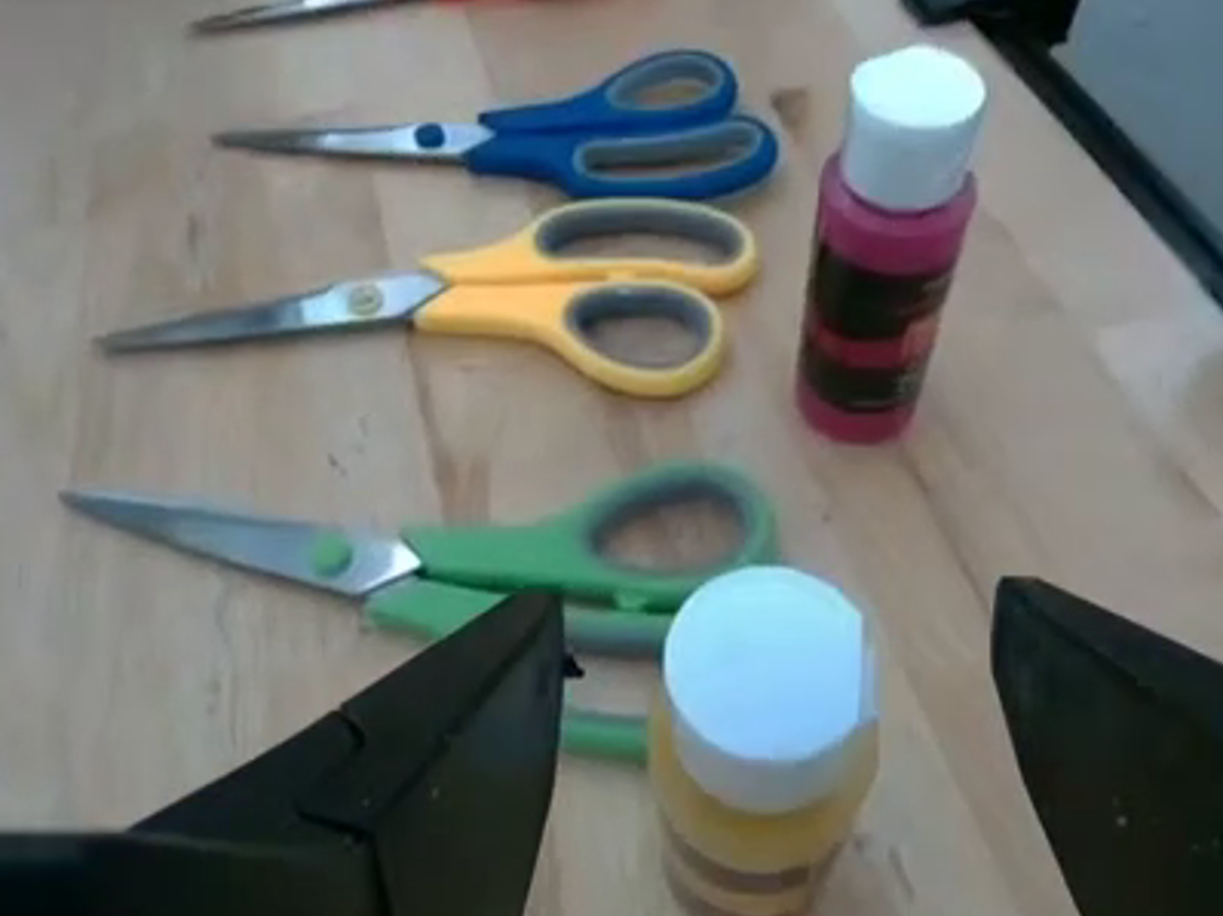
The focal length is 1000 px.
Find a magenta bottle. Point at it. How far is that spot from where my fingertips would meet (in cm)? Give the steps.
Where the fingertips would meet: at (771, 613), depth ≈ 11.0 cm
Magenta bottle: at (881, 243), depth ≈ 20.7 cm
Ahead = object depth - fingertip depth = 20.7 - 11.0 = 9.7 cm
Right of the fingertips ≈ 3.2 cm
Down from the fingertips ≈ -6.0 cm
Straight-line distance = sqrt(ahead^2 + right^2 + down^2) = sqrt(9.7^2 + 3.2^2 + (-6.0)^2) = 11.8 cm
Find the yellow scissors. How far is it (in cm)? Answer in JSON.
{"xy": [485, 307], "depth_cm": 28.5}
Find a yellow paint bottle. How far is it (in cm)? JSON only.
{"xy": [758, 752], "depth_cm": 12.1}
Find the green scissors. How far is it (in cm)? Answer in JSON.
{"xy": [458, 565], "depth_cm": 23.6}
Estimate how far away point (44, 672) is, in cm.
23.1
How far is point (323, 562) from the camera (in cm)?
23.8
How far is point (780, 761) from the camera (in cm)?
12.1
